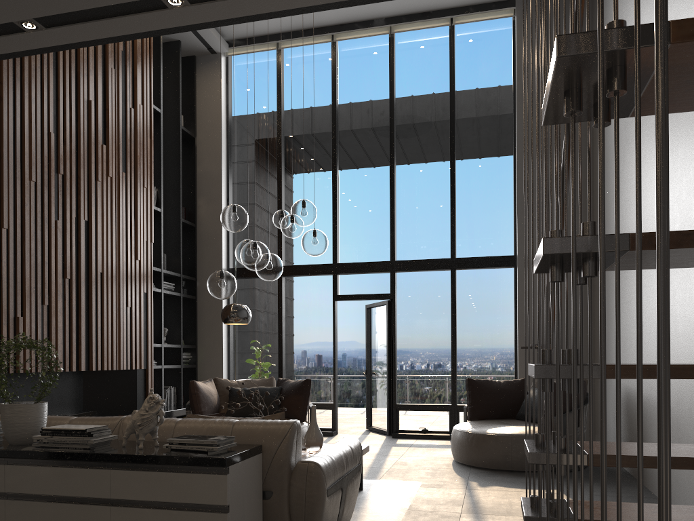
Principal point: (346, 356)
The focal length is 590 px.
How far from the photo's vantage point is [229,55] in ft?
29.7

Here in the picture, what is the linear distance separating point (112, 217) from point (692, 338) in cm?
592

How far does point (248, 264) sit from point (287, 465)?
220cm

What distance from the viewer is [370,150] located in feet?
28.5

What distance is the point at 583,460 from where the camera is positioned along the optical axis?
3.82 ft

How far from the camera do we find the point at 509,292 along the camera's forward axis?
8.20 m

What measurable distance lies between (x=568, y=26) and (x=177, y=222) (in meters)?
5.91

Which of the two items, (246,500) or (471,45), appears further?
(471,45)

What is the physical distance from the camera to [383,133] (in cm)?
863

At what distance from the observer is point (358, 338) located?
26.7 meters

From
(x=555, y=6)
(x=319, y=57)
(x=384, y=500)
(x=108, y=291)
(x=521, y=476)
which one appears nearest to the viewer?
(x=555, y=6)

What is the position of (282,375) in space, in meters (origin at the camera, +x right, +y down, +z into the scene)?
(-0.97, 0.27, 8.90)

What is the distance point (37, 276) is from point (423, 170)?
5.29 meters

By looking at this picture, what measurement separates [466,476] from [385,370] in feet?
10.9

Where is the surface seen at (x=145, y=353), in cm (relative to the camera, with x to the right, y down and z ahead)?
(-253, -5, 744)

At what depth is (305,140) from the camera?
892cm

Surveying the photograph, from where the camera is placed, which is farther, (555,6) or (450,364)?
(450,364)

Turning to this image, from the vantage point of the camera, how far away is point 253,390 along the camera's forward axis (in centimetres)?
714

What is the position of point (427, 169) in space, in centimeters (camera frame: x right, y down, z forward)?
(116, -268, 848)

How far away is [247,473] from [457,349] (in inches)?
237

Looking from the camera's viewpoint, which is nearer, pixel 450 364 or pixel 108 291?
pixel 108 291

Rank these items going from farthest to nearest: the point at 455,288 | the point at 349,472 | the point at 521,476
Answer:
1. the point at 455,288
2. the point at 521,476
3. the point at 349,472

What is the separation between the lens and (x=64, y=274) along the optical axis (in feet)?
19.8
